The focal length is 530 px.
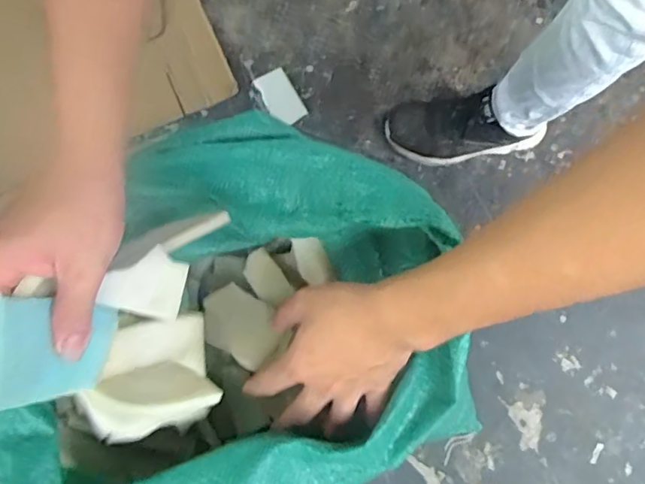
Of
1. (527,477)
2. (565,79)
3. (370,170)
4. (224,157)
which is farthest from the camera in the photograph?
(527,477)

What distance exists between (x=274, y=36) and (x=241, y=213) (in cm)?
66.8

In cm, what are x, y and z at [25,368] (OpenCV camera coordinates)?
(-18.5, 7.9, 33.1)

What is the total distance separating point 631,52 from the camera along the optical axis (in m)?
0.61

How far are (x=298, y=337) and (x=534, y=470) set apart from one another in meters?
0.67

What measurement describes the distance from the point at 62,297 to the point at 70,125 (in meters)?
0.11

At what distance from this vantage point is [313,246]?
1.667 ft

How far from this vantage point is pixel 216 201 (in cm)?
50.3

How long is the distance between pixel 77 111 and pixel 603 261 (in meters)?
0.30

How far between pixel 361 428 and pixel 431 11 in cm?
87.7

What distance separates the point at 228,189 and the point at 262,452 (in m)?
0.23

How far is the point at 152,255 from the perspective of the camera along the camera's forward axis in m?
0.41

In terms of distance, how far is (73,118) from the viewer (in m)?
0.32

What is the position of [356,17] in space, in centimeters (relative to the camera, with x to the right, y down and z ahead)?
(6.8, -44.3, 104.8)

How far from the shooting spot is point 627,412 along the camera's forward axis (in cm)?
89.2

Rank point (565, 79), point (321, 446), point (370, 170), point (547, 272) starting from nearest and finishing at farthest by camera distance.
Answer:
1. point (547, 272)
2. point (321, 446)
3. point (370, 170)
4. point (565, 79)

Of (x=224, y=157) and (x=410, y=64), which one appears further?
(x=410, y=64)

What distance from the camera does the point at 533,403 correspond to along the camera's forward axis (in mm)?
895

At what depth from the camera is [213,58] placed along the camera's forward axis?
997 millimetres

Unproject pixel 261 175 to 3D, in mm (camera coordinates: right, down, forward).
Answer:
(-54, -59, 470)

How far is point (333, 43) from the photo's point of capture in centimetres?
103.9

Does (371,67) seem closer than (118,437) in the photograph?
No

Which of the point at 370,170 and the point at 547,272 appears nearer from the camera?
the point at 547,272
